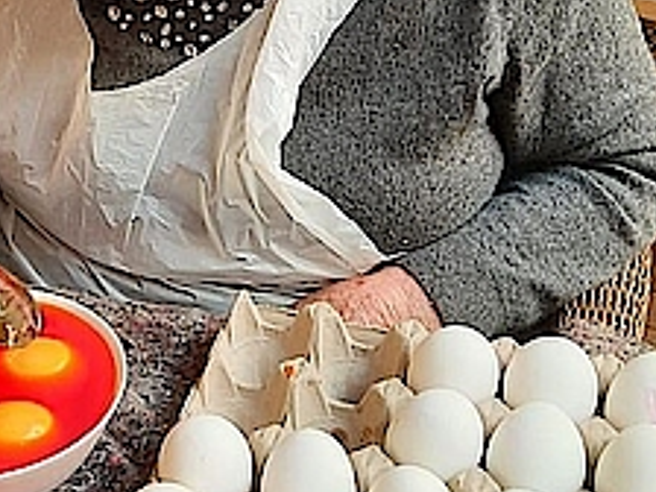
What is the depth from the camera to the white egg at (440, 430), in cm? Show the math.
Edge pixels: (385, 436), (484, 436)
Actual span parallel to the image plane ≈ 4.9 cm
Apparent span = 484 - 385 = 99 px
Focal length ≈ 1570 px
Depth = focal length * actual span / apparent span = 1570 * 4.9 / 99 = 77.7 cm
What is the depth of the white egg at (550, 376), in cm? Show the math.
Edge pixels: (503, 381), (598, 381)
Actual span parallel to the image plane ≈ 4.9 cm
Apparent span = 598 - 503 = 95 px
Depth = focal length * actual span / apparent span = 1570 * 4.9 / 95 = 81.0 cm
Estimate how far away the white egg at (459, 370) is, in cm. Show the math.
Edge pixels: (407, 366), (500, 366)
Actual span parallel to the image plane ≈ 4.9 cm
Apparent span = 500 - 407 = 93 px
Depth = focal length * actual span / apparent span = 1570 * 4.9 / 93 = 82.7 cm
